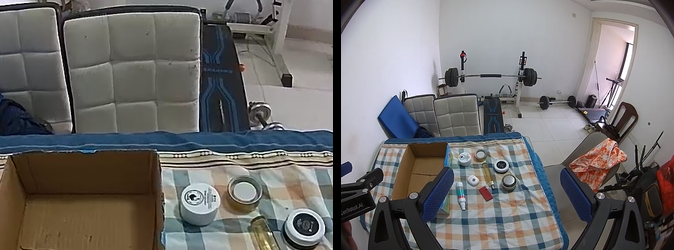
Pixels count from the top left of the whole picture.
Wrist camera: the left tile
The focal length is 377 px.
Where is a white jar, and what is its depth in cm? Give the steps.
Position in the image: (199, 205)
Opposite edges: (199, 182), (199, 227)
Span in pixels = 227 - 182 = 45 px
Physical span: about 8.1 cm
Depth = focal length * physical span / span in pixels = 377 * 8.1 / 45 = 67.9 cm
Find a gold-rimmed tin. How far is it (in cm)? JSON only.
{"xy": [245, 193], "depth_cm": 69.7}
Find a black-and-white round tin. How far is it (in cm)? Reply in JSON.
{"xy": [304, 228], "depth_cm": 63.2}
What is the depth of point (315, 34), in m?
2.467
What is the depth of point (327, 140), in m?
0.757
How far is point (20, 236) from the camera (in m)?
0.654
